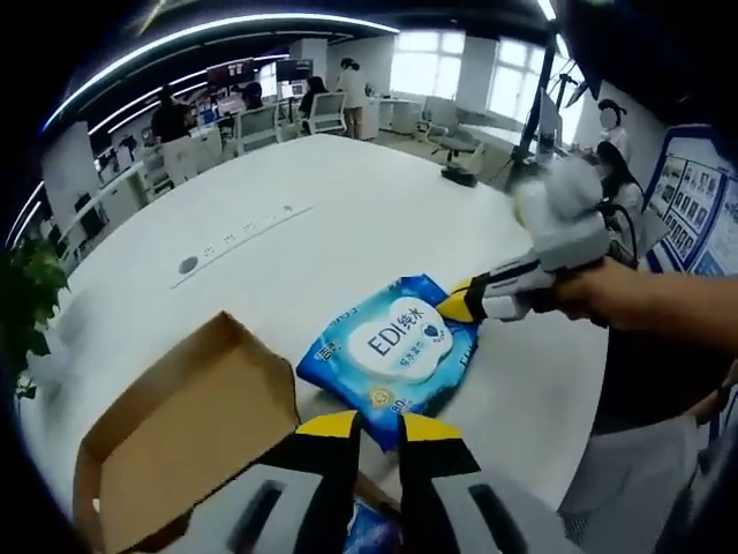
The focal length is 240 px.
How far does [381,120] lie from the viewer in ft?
11.042

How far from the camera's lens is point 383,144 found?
303.3 centimetres

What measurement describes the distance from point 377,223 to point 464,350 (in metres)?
0.267

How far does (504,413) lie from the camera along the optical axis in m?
0.207

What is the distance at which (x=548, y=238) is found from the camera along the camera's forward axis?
0.136m

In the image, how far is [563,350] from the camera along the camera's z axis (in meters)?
0.258

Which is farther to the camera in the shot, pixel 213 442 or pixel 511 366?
pixel 511 366

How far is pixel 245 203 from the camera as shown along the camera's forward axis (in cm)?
43.6

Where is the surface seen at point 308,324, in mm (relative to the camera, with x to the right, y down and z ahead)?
(-80, 26, 262)

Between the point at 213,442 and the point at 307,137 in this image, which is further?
the point at 307,137

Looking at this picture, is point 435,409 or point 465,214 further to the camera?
point 465,214

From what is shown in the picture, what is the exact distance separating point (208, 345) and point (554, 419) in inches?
15.03

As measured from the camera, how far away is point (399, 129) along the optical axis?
3514mm

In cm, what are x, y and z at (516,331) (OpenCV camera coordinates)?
(17.2, 3.9, 27.3)

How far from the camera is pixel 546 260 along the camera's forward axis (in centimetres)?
14.7

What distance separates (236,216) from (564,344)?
607 mm

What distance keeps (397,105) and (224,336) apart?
4.554 m

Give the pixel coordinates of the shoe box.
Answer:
(172, 433)
